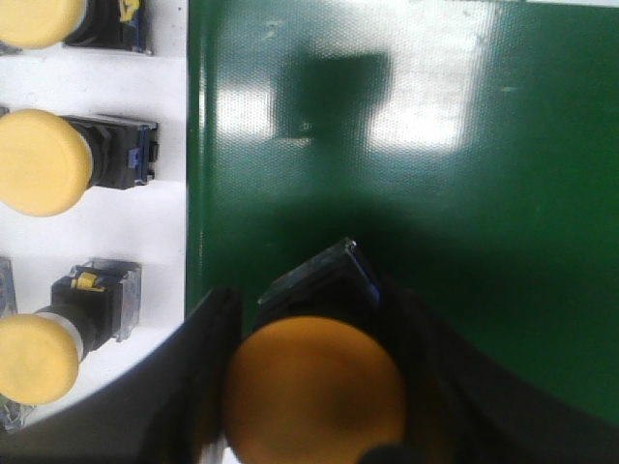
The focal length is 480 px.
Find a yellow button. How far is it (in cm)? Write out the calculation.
Pixel: (45, 163)
Endpoints: (45, 112), (45, 216)
Apparent span = 216 - 112 = 104 px
Physical span: about 3.6 cm
Distance = focal length * physical span / apparent span = 480 * 3.6 / 104 = 16.6 cm
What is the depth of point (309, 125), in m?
0.16
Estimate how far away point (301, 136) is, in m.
0.16
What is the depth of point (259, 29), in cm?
15.7
